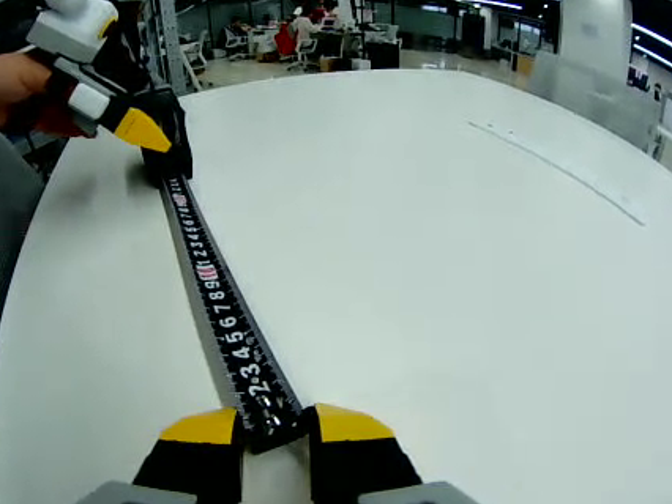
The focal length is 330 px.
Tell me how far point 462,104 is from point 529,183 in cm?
31.7

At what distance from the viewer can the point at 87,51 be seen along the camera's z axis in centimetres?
17.2

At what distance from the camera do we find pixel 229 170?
0.297m

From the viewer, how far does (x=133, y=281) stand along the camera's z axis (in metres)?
0.181

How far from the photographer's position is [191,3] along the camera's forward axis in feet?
14.192

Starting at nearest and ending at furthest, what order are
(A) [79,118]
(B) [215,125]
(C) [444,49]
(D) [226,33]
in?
(A) [79,118], (B) [215,125], (D) [226,33], (C) [444,49]

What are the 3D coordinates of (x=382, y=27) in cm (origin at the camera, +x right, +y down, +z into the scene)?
(90.3, -357.7, 447.0)

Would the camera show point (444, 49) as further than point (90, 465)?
Yes

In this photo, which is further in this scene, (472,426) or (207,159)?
(207,159)

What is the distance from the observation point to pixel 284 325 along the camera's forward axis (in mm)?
165

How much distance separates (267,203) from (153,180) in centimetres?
12.2

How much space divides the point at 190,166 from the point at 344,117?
9.56 inches

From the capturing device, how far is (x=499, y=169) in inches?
12.99

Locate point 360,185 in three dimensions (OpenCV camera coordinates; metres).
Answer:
(0.022, -0.057, 0.282)

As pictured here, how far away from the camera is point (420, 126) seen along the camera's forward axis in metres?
0.419

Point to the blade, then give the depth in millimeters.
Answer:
(218, 311), 157 millimeters

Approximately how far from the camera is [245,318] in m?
0.155

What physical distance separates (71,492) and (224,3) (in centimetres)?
668.8
